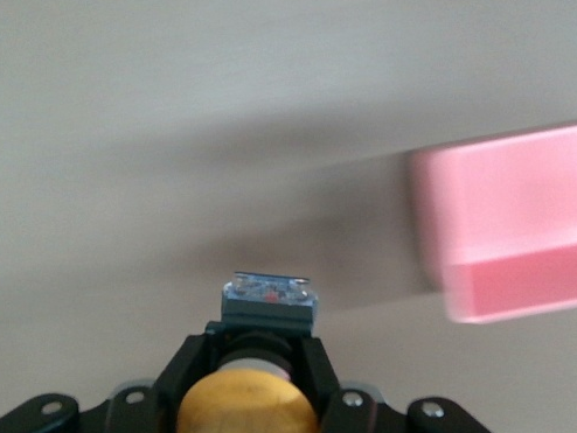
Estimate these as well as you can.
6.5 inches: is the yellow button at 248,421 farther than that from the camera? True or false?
False
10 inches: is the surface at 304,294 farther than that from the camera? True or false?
False
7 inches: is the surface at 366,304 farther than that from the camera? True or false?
True
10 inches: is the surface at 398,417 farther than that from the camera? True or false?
False
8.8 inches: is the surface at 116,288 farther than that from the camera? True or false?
True
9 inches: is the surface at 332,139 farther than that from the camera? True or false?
True
